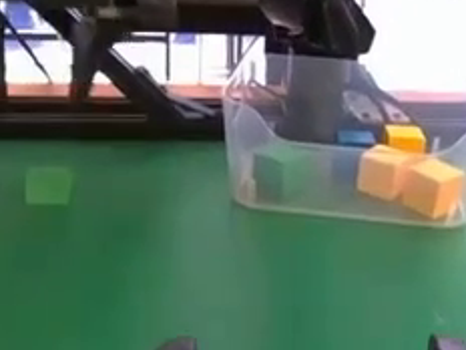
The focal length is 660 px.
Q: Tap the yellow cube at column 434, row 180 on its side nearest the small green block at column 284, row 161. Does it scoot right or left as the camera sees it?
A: right
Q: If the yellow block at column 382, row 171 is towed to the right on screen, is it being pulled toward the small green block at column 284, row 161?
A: no
